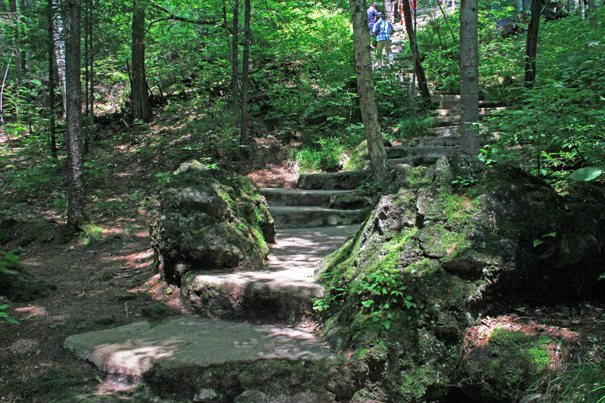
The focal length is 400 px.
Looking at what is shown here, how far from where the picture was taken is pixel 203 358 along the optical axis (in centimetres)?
279

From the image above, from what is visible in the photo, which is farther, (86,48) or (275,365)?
(86,48)

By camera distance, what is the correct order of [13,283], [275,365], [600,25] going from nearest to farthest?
[275,365] → [13,283] → [600,25]

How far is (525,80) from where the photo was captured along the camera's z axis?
9094mm

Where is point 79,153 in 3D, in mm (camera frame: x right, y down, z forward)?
(-3560, -761, 6430)

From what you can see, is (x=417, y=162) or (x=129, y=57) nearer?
(x=417, y=162)

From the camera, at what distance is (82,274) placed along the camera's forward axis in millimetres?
5223

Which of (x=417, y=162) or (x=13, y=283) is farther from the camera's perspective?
(x=417, y=162)

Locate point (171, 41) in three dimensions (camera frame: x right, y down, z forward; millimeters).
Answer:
(-4123, -5038, 12641)

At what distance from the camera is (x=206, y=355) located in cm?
284

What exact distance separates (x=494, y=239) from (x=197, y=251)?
2.82 m

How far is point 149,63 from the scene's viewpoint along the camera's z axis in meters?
13.0

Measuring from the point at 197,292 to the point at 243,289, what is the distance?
0.51 metres

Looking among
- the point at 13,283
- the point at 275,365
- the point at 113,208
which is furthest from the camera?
the point at 113,208

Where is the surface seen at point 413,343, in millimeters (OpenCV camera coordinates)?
(745, 956, 2705)

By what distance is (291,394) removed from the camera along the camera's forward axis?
2566mm

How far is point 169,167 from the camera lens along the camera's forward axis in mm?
9742

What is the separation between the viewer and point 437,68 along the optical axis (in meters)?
14.0

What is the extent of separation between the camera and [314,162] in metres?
9.65

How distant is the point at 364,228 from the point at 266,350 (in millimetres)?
1528

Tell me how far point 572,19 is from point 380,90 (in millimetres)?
4927

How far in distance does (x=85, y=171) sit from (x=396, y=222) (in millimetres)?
8108

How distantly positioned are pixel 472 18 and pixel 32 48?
8451mm
